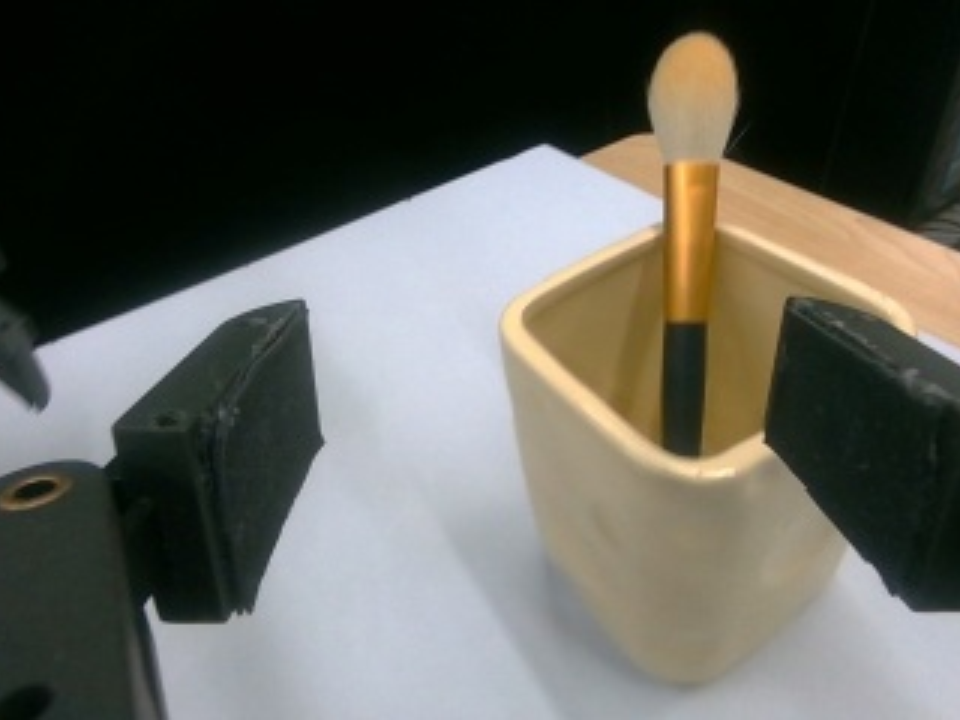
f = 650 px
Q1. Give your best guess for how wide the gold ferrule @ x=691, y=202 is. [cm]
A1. 1.4cm

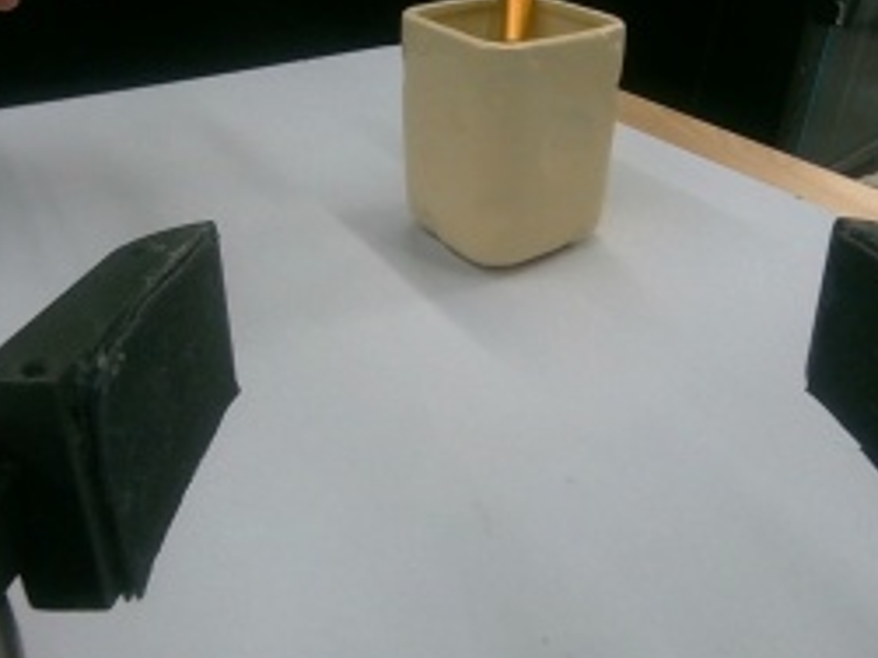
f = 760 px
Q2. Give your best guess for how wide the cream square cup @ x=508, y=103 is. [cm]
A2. 10.0cm

